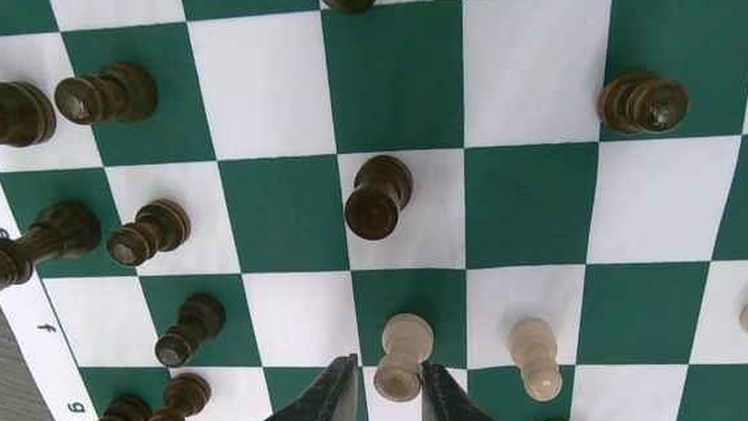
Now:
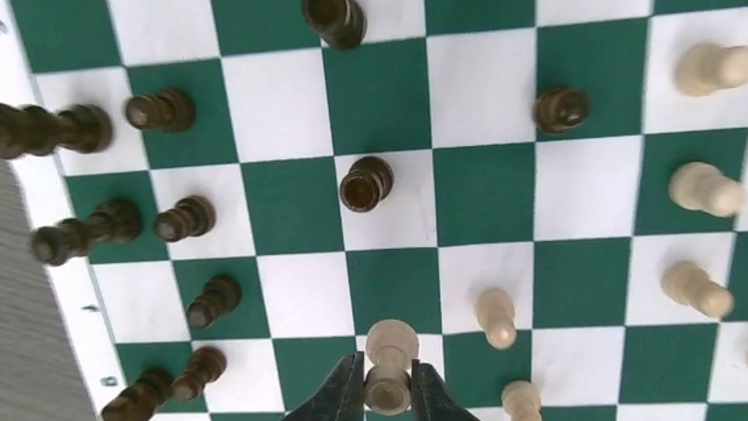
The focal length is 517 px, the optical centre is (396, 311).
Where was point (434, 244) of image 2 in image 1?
[461, 265]
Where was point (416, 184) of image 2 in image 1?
[441, 193]
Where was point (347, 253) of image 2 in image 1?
[353, 273]
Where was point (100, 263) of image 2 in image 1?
[54, 277]
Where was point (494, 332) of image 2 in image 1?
[536, 383]
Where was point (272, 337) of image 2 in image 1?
[264, 365]
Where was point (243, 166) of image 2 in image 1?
[222, 164]
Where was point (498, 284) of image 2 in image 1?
[538, 314]
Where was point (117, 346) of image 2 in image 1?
[81, 370]
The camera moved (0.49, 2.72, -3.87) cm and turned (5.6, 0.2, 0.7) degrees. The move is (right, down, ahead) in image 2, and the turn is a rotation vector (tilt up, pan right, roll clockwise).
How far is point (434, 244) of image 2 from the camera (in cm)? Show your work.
In image 1: (461, 265)
Lens distortion: small
Without the rotation = (461, 265) rotated by (-5.6, -0.2, -0.7) degrees = (459, 315)
Parallax in y = 315 - 244 = 71 px
Pixels from centre = 315 - 311 = 4 px
Depth = (focal length * move down - pixels from centre * move ahead) / parallax = (517 * 2.72 - 4 * (-3.87)) / 71 = (1406.24 - (-15.48)) / 71 = 1421.72 / 71 = 20.0 cm
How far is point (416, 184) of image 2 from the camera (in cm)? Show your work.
In image 1: (441, 193)
Lens distortion: small
Without the rotation = (441, 193) rotated by (-5.6, -0.2, -0.7) degrees = (437, 245)
Parallax in y = 245 - 184 = 61 px
Pixels from centre = 245 - 311 = -66 px
Depth = (focal length * move down - pixels from centre * move ahead) / parallax = (517 * 2.72 - (-66) * (-3.87)) / 61 = (1406.24 - 255.42) / 61 = 1150.82 / 61 = 18.9 cm
